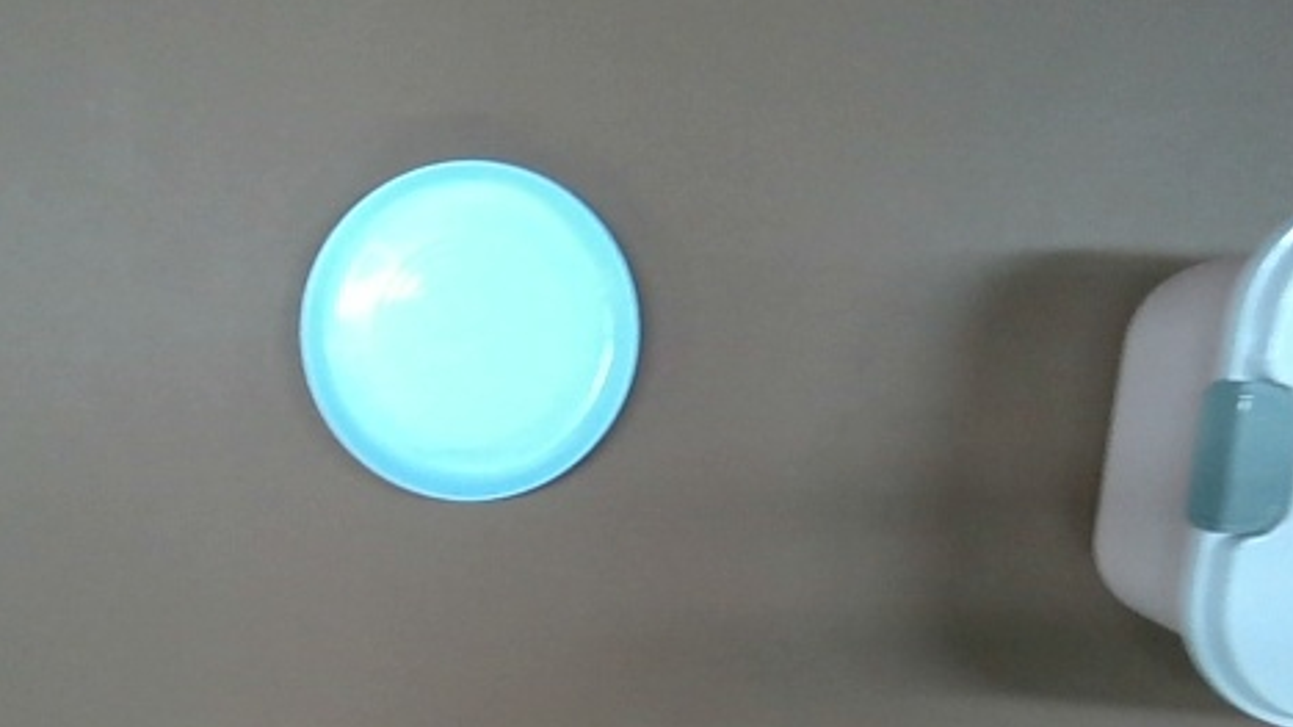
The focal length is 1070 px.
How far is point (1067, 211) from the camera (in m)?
0.589
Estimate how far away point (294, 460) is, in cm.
62.5
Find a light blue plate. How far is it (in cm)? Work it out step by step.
Pixel: (471, 333)
Edges: (299, 331), (639, 331)
Size in the image = 639 - 299 = 340 px
Physical size ≈ 18.8 cm
Depth = focal length × physical size / size in the image = 1070 × 18.8 / 340 = 59.2 cm
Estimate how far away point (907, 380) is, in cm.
60.6
